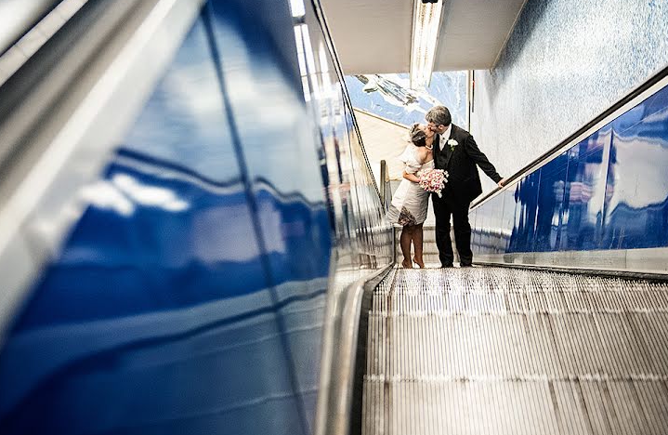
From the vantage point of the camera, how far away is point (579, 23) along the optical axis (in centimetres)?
576

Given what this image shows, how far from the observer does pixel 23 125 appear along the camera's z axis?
26.3 inches

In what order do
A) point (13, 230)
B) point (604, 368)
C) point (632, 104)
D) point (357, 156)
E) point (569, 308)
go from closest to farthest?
point (13, 230)
point (604, 368)
point (569, 308)
point (632, 104)
point (357, 156)

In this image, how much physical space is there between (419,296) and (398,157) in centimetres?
1671

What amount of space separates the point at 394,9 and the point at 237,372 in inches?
308

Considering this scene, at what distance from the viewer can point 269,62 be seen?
1635mm

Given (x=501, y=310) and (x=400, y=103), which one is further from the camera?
(x=400, y=103)

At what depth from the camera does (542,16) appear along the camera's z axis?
23.7ft

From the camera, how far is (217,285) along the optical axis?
107 cm

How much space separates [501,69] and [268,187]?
31.4ft

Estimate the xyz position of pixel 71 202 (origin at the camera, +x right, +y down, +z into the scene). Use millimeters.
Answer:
(-280, -16, 645)

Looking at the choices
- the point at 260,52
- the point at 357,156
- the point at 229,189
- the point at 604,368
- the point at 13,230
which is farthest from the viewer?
the point at 357,156

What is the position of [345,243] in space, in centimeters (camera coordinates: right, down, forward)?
(5, 12, 276)

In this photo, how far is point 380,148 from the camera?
1914 centimetres

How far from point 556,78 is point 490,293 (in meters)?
4.61

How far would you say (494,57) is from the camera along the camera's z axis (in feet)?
34.3

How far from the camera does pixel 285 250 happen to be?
5.03 ft

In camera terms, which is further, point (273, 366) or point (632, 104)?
point (632, 104)

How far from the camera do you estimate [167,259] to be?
0.91m

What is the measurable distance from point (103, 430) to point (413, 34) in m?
9.03

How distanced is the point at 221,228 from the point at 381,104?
59.9 feet

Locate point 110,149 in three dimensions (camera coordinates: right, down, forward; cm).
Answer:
(-27, -8, 74)

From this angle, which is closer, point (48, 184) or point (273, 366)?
point (48, 184)
